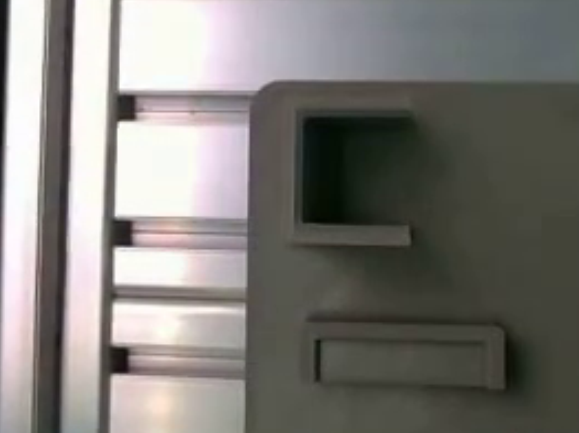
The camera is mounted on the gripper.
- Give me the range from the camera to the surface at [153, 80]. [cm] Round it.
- I'd say 27 cm.
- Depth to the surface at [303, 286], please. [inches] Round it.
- I'd say 10 in.
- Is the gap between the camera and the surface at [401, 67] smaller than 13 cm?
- No.
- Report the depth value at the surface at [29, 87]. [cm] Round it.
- 27 cm or so.
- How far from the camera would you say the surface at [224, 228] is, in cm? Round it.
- The surface at [224, 228] sits about 27 cm away.
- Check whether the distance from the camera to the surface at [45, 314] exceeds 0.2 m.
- Yes.
